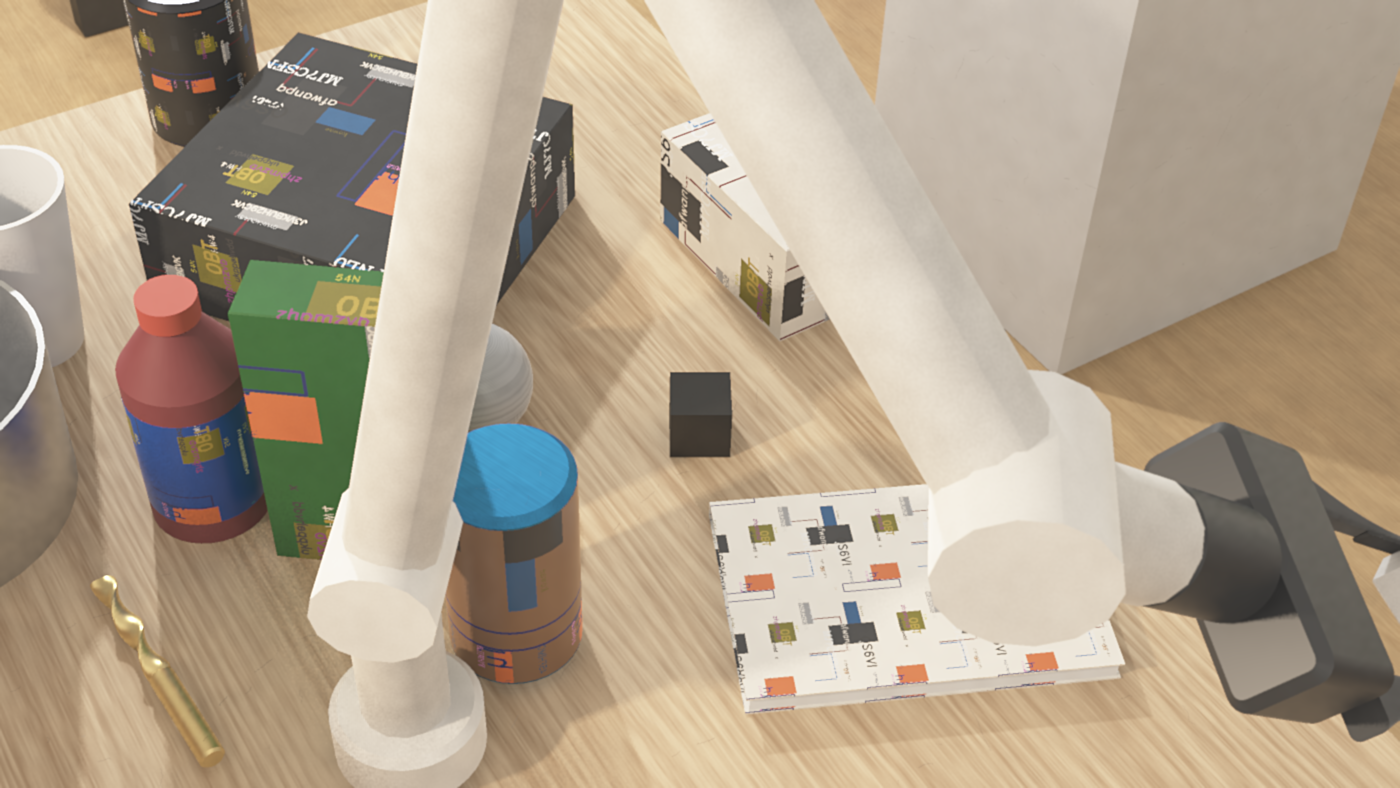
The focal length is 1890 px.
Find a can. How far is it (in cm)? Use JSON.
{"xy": [516, 555], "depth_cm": 85.3}
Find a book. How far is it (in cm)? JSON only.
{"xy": [862, 608], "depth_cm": 94.8}
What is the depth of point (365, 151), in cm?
110.5
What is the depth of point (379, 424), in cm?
71.9
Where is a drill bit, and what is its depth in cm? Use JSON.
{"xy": [161, 677], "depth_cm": 90.6}
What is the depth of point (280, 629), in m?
0.945
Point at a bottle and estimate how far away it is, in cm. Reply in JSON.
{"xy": [189, 416], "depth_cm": 91.9}
